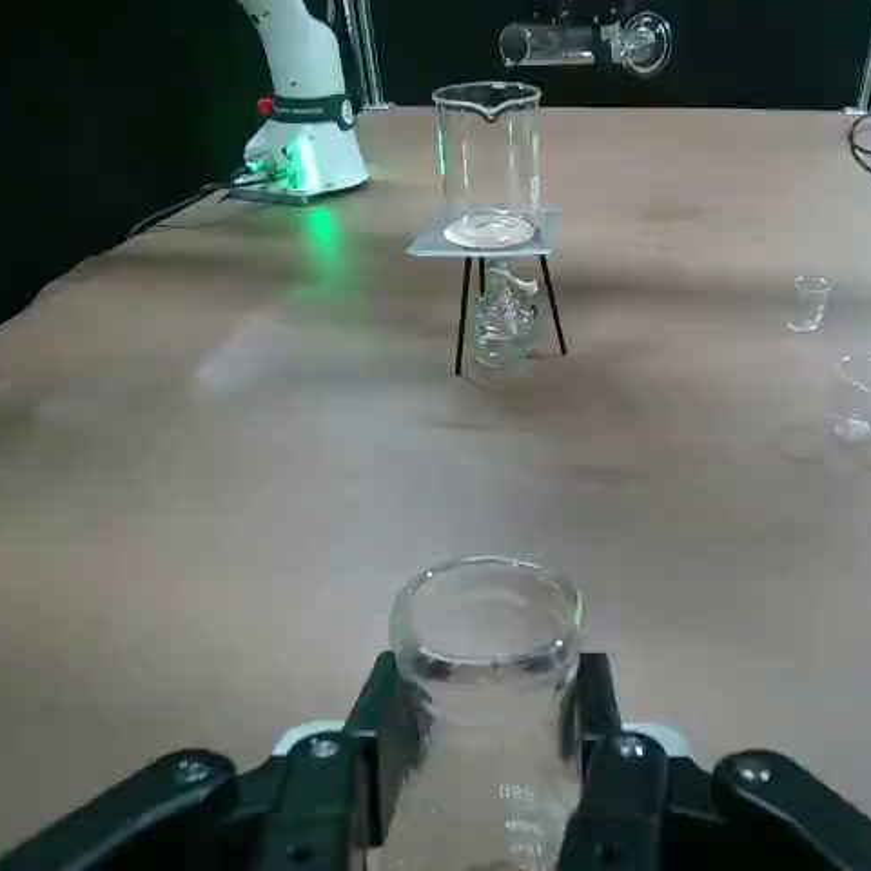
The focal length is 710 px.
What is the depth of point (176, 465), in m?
0.59
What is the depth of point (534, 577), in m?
0.15
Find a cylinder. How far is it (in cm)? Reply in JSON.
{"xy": [487, 118], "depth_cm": 55.9}
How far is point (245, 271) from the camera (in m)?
0.92
